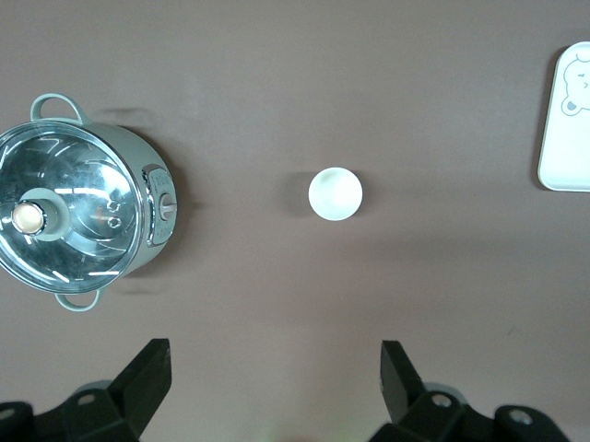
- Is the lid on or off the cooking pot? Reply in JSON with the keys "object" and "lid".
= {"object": "cooking pot", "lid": "on"}
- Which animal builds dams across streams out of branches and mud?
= The beaver
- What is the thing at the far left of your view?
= It is a pale electric cooking pot with a clear lid and a control knob on its side.
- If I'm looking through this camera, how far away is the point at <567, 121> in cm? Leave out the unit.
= 55.0
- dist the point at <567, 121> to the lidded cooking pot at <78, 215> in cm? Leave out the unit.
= 77.2
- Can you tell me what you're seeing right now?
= I see a greyish-beige surface with a pale electric cooking pot on the left, a small round white object in the middle and part of a white item with a bear drawing on the right, with black gripper parts along the bottom edge.
